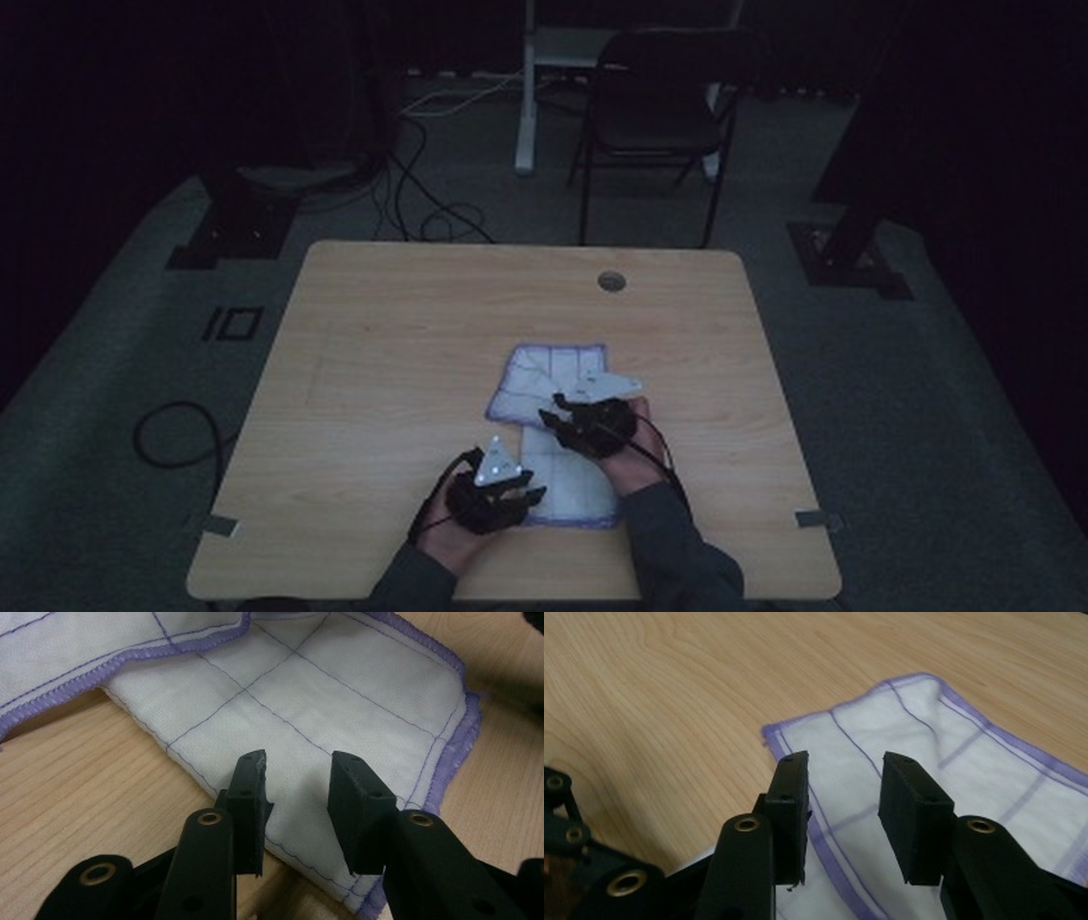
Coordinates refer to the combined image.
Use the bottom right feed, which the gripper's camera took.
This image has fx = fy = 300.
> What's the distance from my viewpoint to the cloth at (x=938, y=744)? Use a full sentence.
The camera is separated from the cloth at (x=938, y=744) by 7.9 inches.
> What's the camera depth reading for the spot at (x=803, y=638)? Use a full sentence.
Along the camera's viewing axis, the spot at (x=803, y=638) is 10.7 inches out.
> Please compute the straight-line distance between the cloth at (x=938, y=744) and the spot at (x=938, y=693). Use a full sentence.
As the crow flies, the cloth at (x=938, y=744) to the spot at (x=938, y=693) is 2.0 inches.
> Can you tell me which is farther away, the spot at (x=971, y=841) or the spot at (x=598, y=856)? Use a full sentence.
Between the spot at (x=971, y=841) and the spot at (x=598, y=856), the more distant from the lens is the spot at (x=598, y=856).
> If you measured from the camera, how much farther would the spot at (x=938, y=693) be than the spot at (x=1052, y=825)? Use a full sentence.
Along the optical axis, the spot at (x=938, y=693) is offset behind the spot at (x=1052, y=825) by 2.3 inches.
